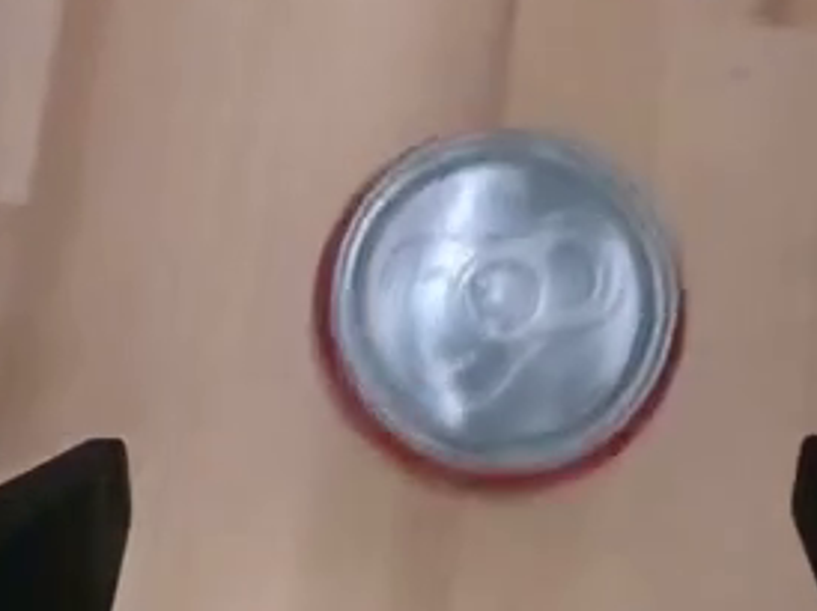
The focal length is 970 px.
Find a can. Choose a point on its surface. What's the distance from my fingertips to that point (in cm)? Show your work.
Where the fingertips would meet: at (477, 472), depth ≈ 10.9 cm
Can: at (499, 272), depth ≈ 15.4 cm
Forward = object depth - fingertip depth = 15.4 - 10.9 = 4.5 cm
Right of the fingertips ≈ 0.8 cm
Down from the fingertips ≈ -2.4 cm
Straight-line distance = √(forward² + right² + down²) = √(4.5² + 0.8² + (-2.4)²) = 5.2 cm
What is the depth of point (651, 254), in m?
0.154
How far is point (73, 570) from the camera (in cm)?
8.9
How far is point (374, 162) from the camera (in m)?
0.282
